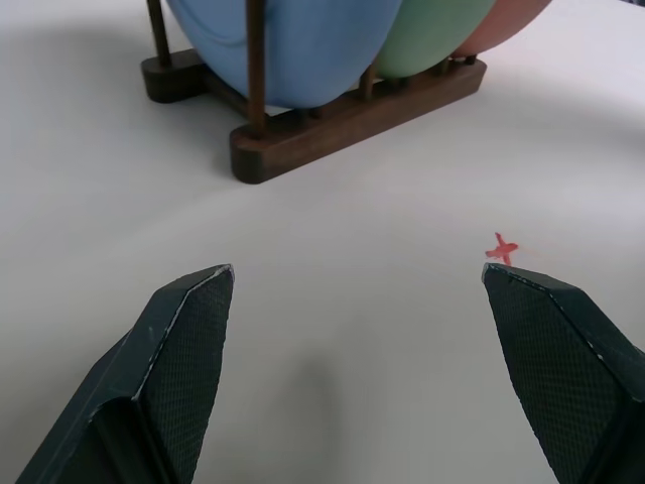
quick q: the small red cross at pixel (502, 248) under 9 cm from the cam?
no

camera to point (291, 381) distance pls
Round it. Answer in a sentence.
Point (291, 381) sits about 13 cm away.

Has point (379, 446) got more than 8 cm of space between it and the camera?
yes

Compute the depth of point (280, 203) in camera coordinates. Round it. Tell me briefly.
Around 19 cm.

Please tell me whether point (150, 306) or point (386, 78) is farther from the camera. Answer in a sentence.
The farther one is point (386, 78).

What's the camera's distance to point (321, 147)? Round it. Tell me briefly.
Roughly 22 cm.

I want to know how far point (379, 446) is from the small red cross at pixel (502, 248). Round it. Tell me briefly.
approx 11 cm

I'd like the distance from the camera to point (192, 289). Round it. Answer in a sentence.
It's roughly 8 cm from the lens.

